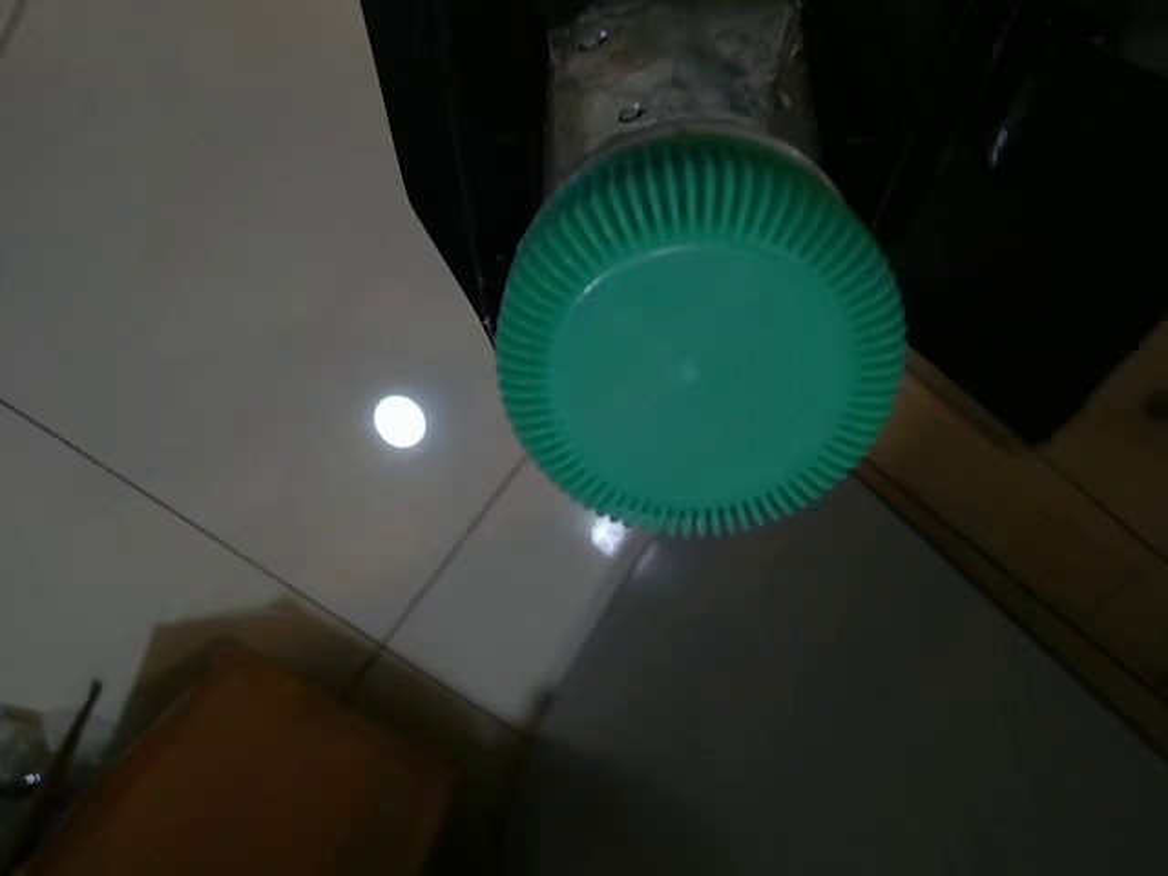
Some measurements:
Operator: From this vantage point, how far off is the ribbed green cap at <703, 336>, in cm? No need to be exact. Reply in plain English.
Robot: From the lens, the ribbed green cap at <703, 336> is about 6 centimeters away.
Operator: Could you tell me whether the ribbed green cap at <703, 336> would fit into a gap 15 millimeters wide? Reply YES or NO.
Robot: NO
